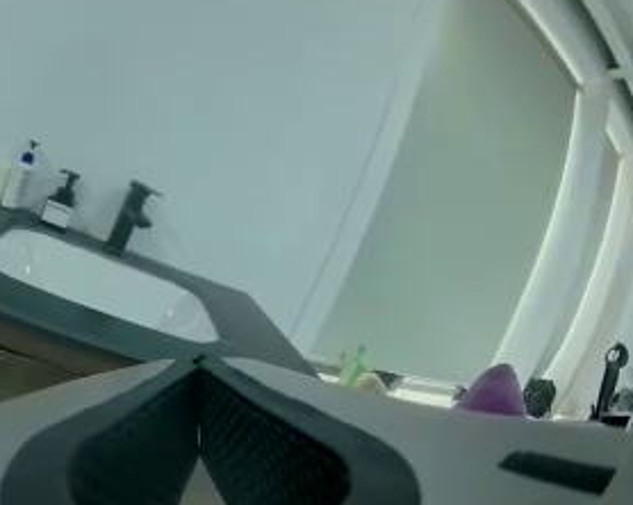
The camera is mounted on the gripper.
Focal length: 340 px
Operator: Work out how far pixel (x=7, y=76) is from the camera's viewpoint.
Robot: around 20.8 in
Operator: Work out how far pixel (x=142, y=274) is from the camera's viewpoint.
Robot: around 29.0 in
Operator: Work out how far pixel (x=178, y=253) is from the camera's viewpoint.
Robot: around 34.7 in
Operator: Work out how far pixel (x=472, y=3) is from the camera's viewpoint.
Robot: around 54.8 in
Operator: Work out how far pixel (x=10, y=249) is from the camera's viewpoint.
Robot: around 19.0 in
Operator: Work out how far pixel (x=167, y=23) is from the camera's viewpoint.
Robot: around 27.6 in
